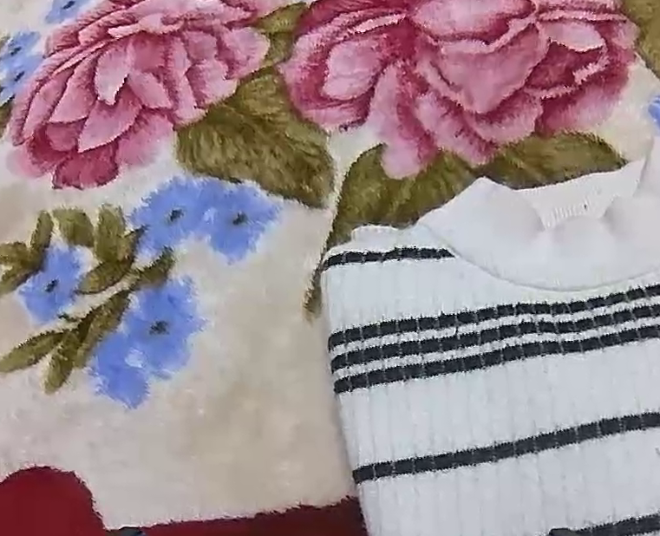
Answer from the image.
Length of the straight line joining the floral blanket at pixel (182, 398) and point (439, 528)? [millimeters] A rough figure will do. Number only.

168

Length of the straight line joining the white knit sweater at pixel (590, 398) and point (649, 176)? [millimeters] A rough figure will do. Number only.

126

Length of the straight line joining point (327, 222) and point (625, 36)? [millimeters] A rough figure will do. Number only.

232

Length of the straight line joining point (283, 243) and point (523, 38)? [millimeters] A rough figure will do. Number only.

207

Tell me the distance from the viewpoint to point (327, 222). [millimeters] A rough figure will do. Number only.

360

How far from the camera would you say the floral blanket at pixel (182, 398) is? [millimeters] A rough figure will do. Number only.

336

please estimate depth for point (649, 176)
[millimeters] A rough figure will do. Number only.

283

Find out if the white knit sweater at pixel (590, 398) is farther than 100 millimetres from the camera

yes

